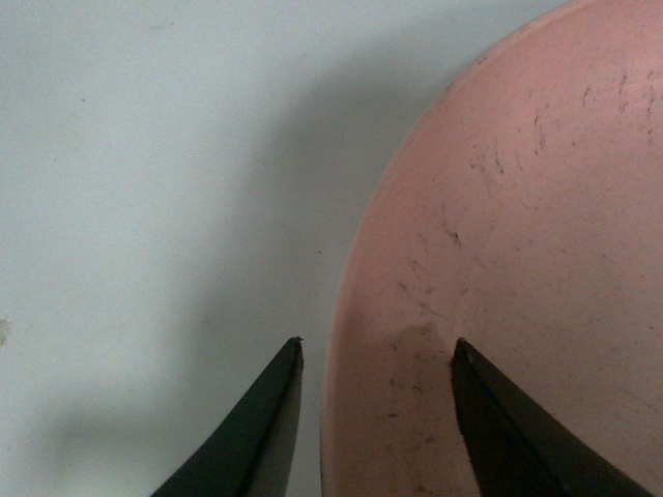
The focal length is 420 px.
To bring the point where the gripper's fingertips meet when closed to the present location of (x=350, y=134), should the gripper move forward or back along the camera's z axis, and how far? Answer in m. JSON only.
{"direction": "forward", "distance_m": 0.031}

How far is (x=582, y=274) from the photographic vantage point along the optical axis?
0.368 feet

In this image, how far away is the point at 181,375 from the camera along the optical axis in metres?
0.113

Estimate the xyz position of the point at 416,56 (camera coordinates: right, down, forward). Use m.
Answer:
(0.029, -0.068, 0.141)

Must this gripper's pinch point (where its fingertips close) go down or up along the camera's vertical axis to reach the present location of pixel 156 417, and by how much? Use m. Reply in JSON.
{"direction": "down", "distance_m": 0.022}

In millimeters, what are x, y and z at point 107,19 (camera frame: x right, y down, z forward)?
(-81, -85, 148)

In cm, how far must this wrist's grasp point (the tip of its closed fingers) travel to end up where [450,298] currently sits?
2.5

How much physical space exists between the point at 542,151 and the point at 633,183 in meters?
0.029

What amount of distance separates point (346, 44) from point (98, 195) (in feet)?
0.316

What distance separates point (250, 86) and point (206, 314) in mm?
77

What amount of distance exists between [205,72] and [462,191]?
0.095 m

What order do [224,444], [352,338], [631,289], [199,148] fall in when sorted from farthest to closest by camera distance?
1. [199,148]
2. [631,289]
3. [352,338]
4. [224,444]

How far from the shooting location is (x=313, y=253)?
12.2 centimetres

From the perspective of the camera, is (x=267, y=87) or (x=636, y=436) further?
(x=267, y=87)

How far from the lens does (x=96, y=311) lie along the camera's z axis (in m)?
0.118

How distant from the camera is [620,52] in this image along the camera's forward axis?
0.114m

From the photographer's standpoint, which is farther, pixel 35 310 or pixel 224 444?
pixel 35 310

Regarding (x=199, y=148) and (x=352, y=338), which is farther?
(x=199, y=148)

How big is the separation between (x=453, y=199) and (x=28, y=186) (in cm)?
13.0

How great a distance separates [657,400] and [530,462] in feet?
0.204

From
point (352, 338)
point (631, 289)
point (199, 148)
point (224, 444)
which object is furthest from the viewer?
point (199, 148)

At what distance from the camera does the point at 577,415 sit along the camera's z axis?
0.336 feet

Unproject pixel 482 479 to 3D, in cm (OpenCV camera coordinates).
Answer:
(3.1, 4.6, 8.4)

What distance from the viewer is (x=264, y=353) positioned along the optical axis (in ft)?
0.373

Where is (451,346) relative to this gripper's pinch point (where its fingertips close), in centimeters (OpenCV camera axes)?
(2.2, 0.2, 0.3)

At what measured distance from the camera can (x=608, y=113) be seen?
0.390ft

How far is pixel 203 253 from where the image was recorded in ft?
0.402
